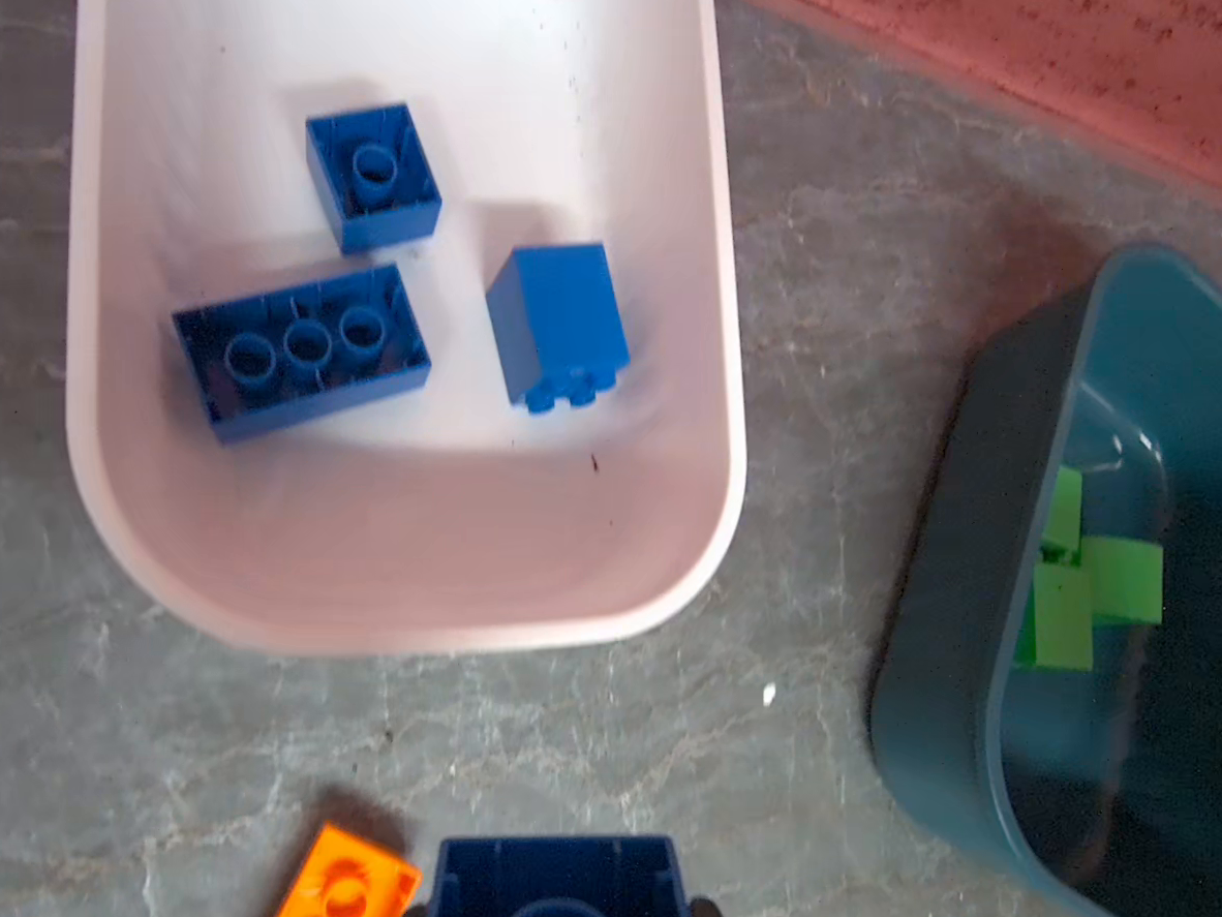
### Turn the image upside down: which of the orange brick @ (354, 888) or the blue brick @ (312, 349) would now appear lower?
the blue brick

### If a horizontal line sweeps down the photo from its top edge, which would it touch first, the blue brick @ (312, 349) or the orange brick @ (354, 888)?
the blue brick

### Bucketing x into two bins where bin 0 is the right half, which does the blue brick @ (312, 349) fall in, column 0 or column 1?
column 1

